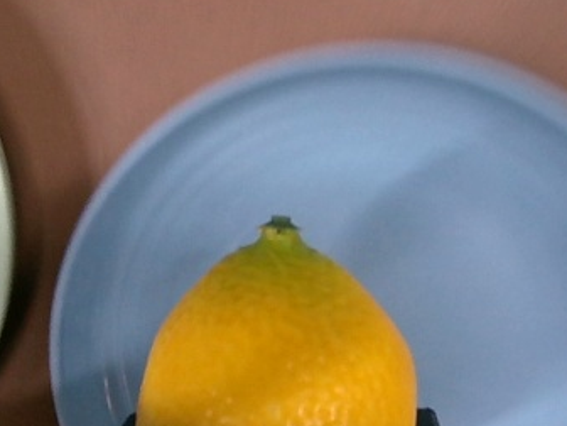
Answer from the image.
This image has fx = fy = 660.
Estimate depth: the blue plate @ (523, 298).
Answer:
Depth: 19.5cm.
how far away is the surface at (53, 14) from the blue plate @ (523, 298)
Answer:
Close to 17.1cm.
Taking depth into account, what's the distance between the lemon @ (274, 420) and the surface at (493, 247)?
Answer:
Roughly 10.8cm in a straight line.
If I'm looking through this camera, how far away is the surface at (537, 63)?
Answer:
About 19.0cm from the camera.
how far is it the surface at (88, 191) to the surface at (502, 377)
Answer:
They're about 14.5cm apart.
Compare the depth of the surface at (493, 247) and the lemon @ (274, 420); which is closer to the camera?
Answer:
It looks like the lemon @ (274, 420) is nearer.
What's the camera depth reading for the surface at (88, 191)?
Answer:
Roughly 21.7cm.
